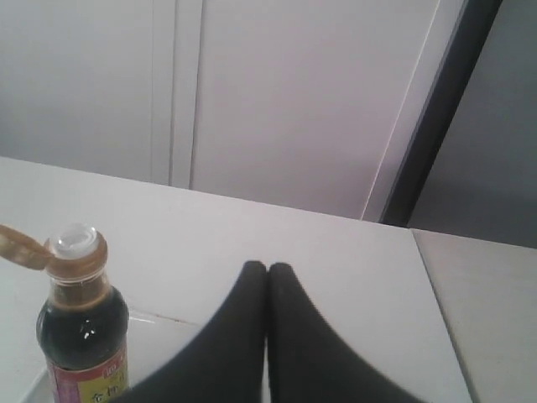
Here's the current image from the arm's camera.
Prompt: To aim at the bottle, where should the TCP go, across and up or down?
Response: Left: 131 millimeters and down: 125 millimeters

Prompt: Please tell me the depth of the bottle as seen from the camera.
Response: 300 millimeters

